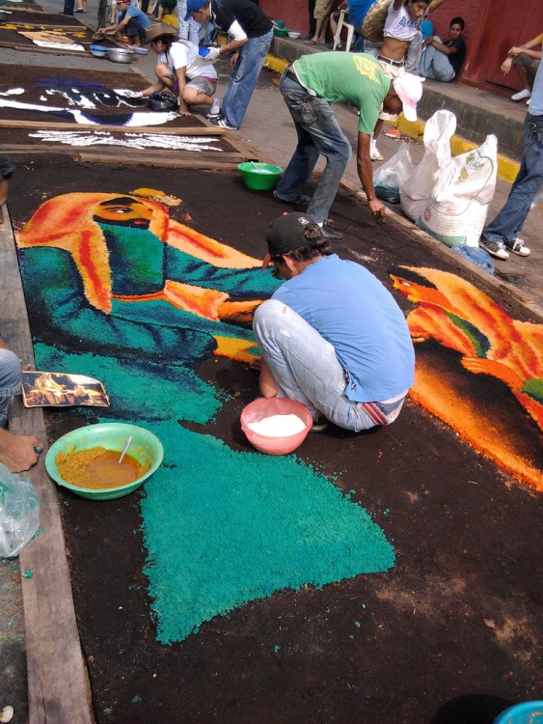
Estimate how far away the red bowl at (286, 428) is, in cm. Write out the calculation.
Endpoints: (240, 423), (312, 423)
Actual span ≈ 36.1 cm
Apparent span = 312 - 240 = 72 px
Focal length ≈ 620 px
Depth = focal length · actual span / apparent span = 620 · 36.1 / 72 = 310.9 cm
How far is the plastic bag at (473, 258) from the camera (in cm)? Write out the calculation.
Endpoints: (452, 247), (494, 271)
Actual span ≈ 43.1 cm
Apparent span = √((494 - 452)² + (271 - 247)²) = 48 px
Depth = focal length · actual span / apparent span = 620 · 43.1 / 48 = 556.7 cm
